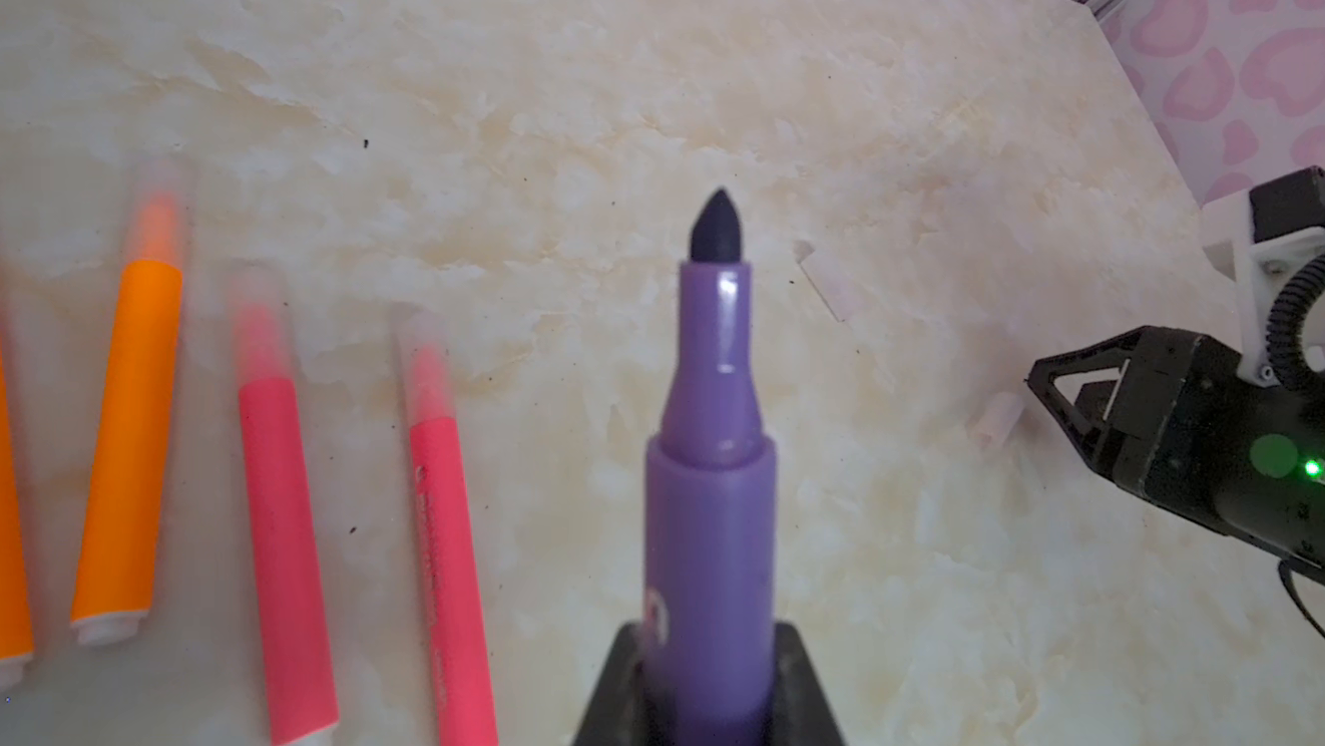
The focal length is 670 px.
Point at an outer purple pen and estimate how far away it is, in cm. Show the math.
Location: (704, 719)
Edge pixels: (645, 534), (774, 536)
Apparent size = √((774 - 645)² + (536 - 534)²) = 129 px
Physical size ≈ 1.3 cm
Distance from the camera = focal length · physical size / apparent size = 670 · 1.3 / 129 = 6.8 cm
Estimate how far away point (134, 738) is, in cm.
16.9
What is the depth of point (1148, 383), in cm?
28.2
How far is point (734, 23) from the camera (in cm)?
41.0
